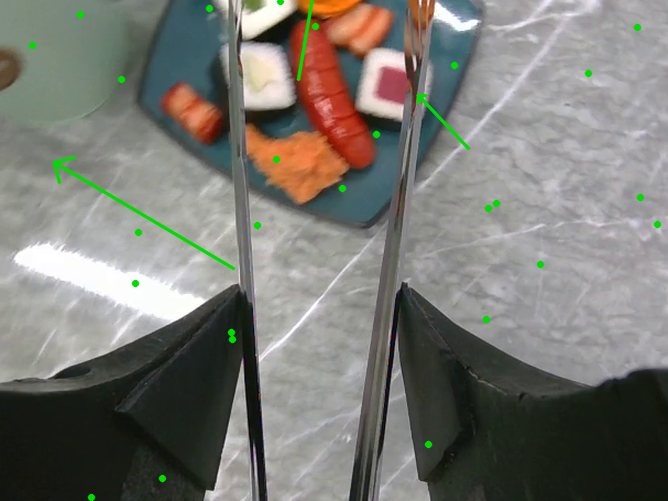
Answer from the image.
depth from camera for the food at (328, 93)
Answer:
The camera depth at the food at (328, 93) is 25.7 centimetres.
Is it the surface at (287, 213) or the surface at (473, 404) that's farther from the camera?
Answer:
Looking at the surface at (287, 213) and the surface at (473, 404), the one further back is the surface at (287, 213).
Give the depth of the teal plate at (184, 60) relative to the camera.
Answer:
The camera depth at the teal plate at (184, 60) is 26.5 centimetres.
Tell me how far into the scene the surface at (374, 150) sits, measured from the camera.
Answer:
The estimated depth of the surface at (374, 150) from the camera is 27.9 centimetres.
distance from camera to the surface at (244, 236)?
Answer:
From the viewpoint of this photo, the surface at (244, 236) is 29.2 centimetres away.
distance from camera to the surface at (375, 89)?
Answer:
In this image, the depth of the surface at (375, 89) is roughly 26.1 centimetres.
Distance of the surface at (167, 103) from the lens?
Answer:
Seen from the camera, the surface at (167, 103) lies at a depth of 25.3 centimetres.
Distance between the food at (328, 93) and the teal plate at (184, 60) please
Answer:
From the food at (328, 93) to the teal plate at (184, 60) it is 9.3 centimetres.
